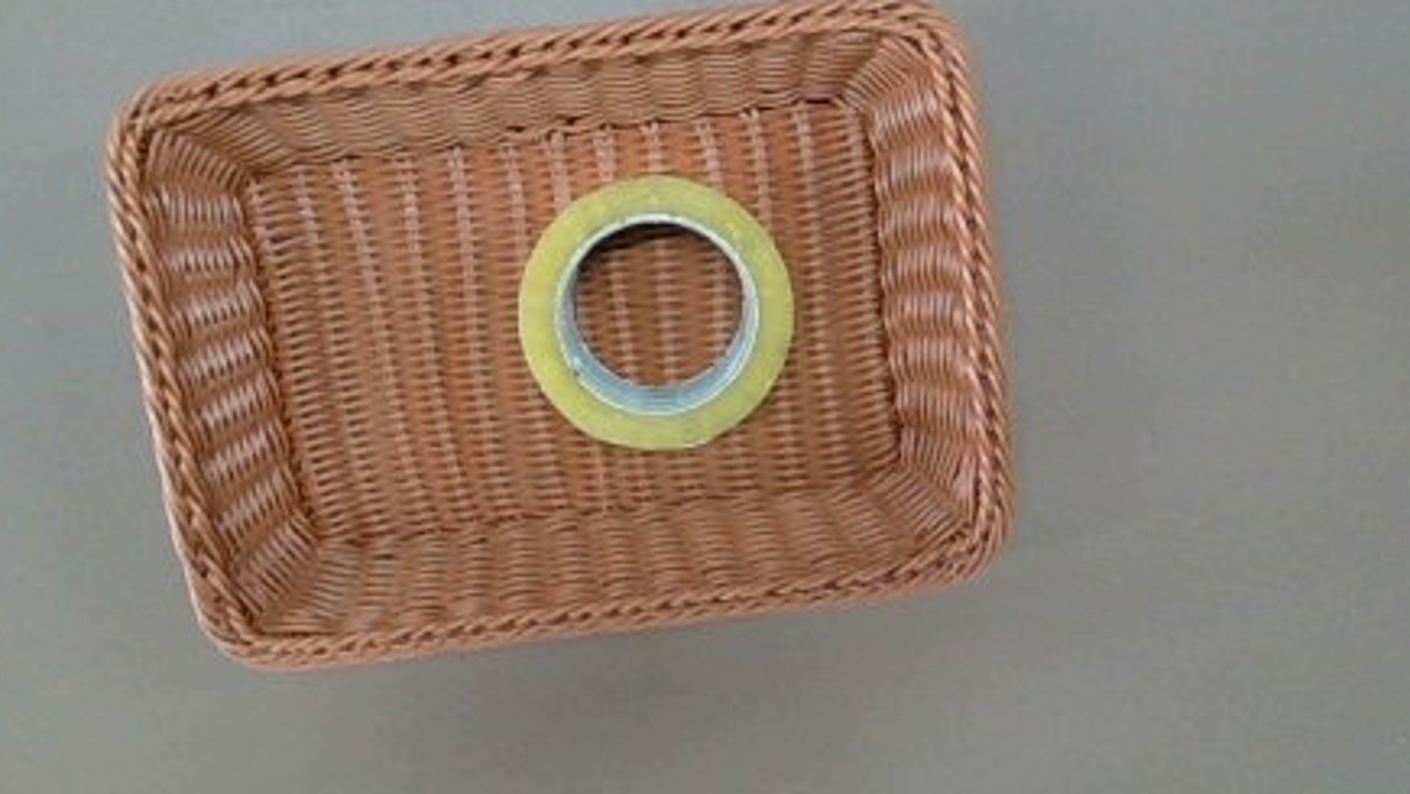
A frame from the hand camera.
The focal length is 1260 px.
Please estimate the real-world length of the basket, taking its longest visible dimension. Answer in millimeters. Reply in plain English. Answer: It's about 340 mm long.
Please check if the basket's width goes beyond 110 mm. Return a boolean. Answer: True
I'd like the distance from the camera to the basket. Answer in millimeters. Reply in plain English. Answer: It's roughly 540 mm from the lens.
